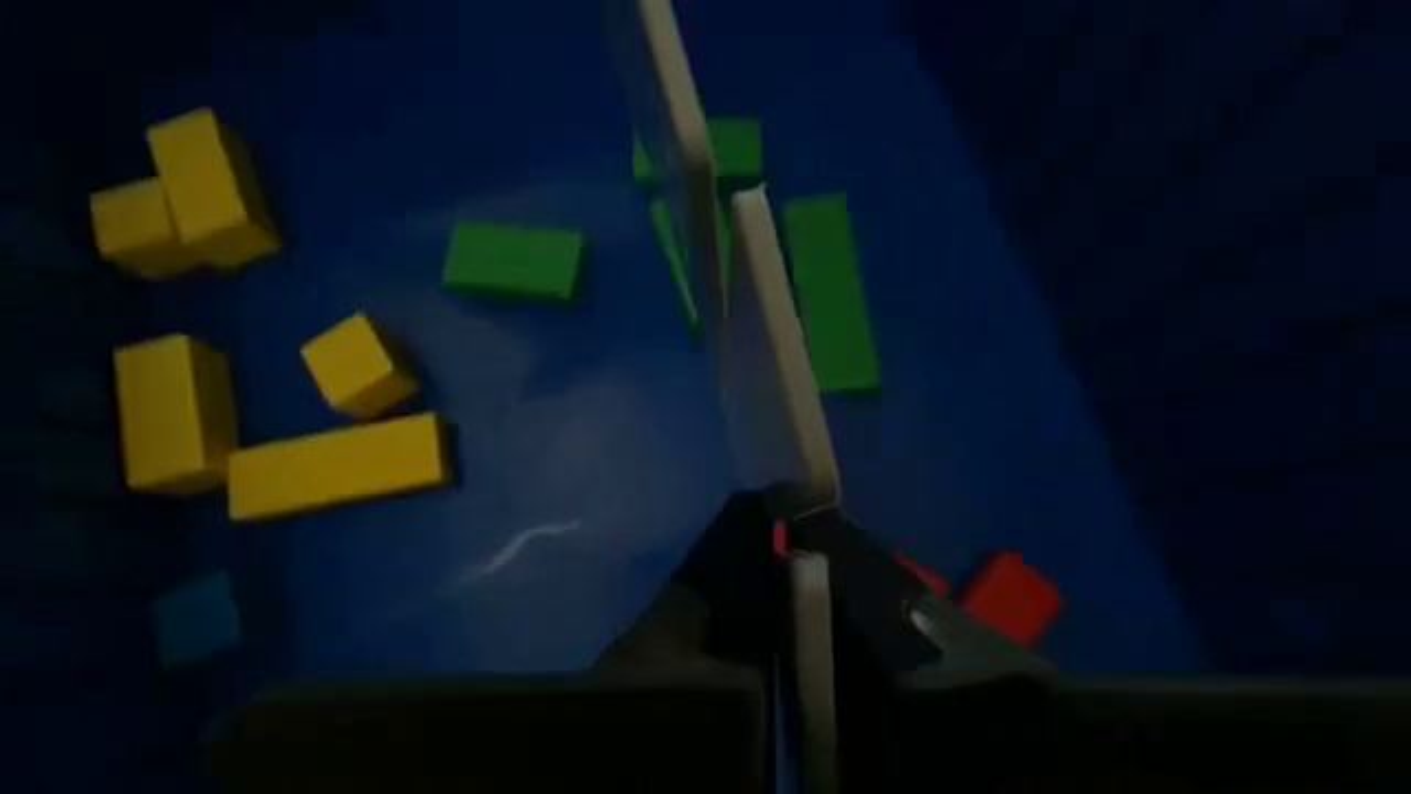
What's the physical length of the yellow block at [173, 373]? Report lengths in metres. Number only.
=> 0.066
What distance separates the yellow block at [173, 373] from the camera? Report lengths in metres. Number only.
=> 0.297
